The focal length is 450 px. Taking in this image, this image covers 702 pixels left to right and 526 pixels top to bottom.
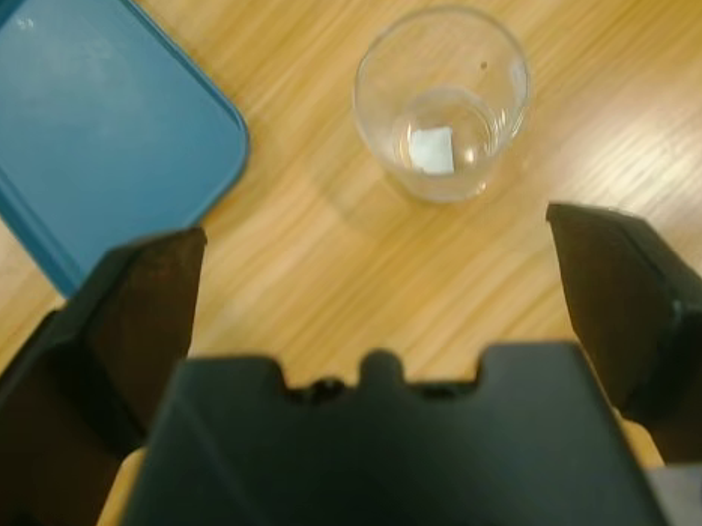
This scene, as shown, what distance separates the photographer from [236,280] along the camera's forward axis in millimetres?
293

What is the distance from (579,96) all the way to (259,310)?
9.02 inches

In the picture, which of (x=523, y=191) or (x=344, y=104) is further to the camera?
(x=344, y=104)

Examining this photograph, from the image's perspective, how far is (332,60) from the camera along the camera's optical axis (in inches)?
10.95

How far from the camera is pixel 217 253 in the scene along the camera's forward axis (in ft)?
0.973

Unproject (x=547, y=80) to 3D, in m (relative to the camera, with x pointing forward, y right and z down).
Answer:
(0.247, 0.113, -0.104)

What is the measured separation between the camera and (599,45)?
0.789ft

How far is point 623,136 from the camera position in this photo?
0.237 m

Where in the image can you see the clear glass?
(442, 101)

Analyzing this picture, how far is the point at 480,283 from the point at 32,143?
0.326m

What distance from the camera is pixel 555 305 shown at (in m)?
0.246

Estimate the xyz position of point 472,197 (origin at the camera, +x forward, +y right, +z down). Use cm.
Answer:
(25.8, 7.2, -3.8)

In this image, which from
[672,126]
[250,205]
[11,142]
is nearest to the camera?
[672,126]

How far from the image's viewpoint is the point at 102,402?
0.081 metres

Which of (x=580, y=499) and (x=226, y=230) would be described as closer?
(x=580, y=499)

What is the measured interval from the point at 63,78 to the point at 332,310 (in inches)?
9.96

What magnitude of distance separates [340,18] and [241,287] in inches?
7.11

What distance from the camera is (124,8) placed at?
312 mm
